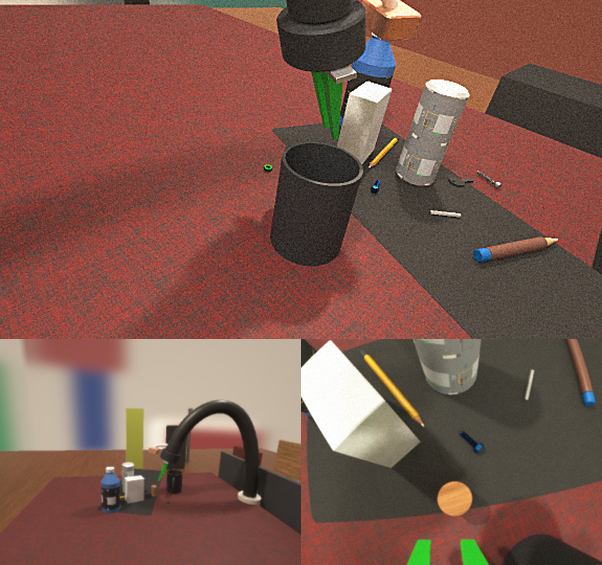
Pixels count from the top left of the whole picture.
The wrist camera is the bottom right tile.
* **measured depth of the cylinder located at (454, 498):** 14.3 cm.
* **range delta the bolt located at (471, 442) minus the box located at (351, 410):** 8.9 cm.
* **the spot at (365, 561) depth value:** 17.8 cm.
* **range to the pencil located at (392, 387):** 20.0 cm.
* **range delta the spot at (525, 512) minus the can located at (447, 346):** 5.7 cm.
